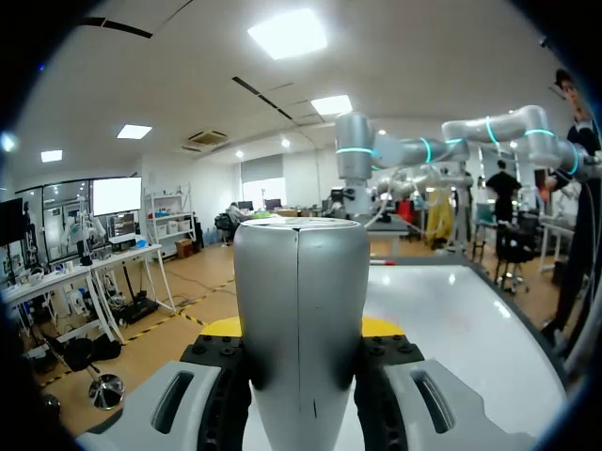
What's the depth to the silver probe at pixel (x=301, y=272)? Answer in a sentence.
The silver probe at pixel (x=301, y=272) is at a depth of 2.4 in.
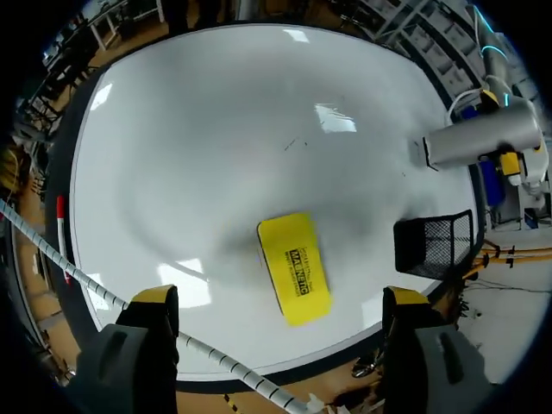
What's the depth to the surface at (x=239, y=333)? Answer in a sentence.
The surface at (x=239, y=333) is at a depth of 6.6 in.
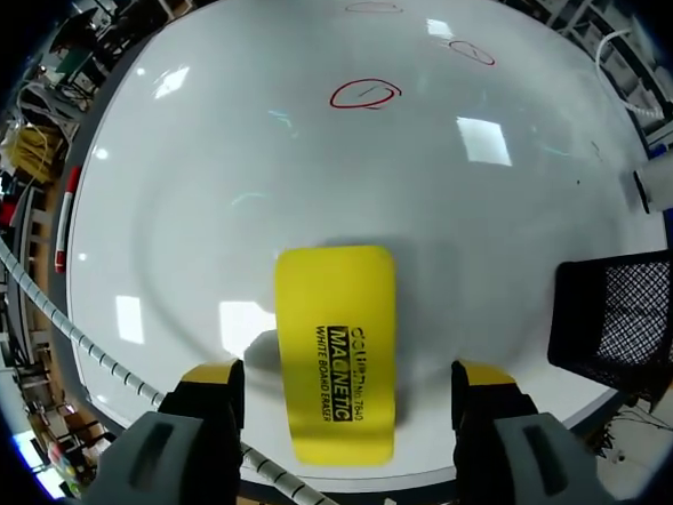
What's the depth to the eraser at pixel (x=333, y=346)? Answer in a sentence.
The eraser at pixel (x=333, y=346) is at a depth of 3.6 in.
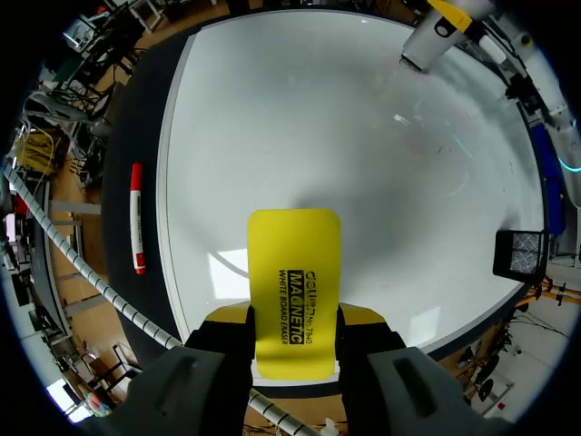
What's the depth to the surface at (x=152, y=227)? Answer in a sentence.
The surface at (x=152, y=227) is at a depth of 7.3 in.
